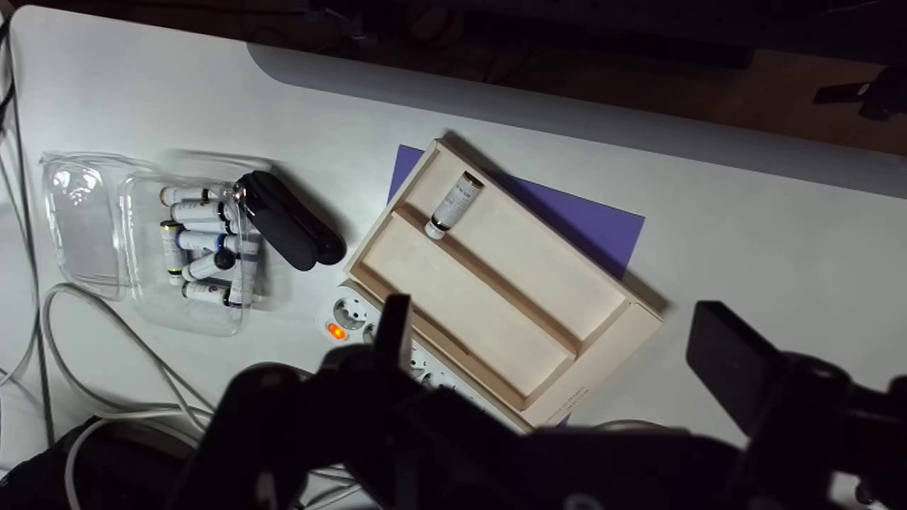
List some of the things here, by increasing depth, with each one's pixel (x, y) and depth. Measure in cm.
small paint tube: [466, 189]; 51.0 cm
purple paper sheet: [609, 236]; 51.3 cm
wooden tray: [513, 307]; 54.6 cm
small paint tube: [188, 211]; 58.2 cm
white power strip: [349, 316]; 58.8 cm
small paint tube: [222, 260]; 59.5 cm
small paint tube: [208, 227]; 59.5 cm
small paint tube: [249, 260]; 60.1 cm
small paint tube: [168, 195]; 60.3 cm
small paint tube: [186, 239]; 61.4 cm
small paint tube: [175, 257]; 62.6 cm
small paint tube: [195, 290]; 63.2 cm
clear plastic container: [105, 212]; 64.9 cm

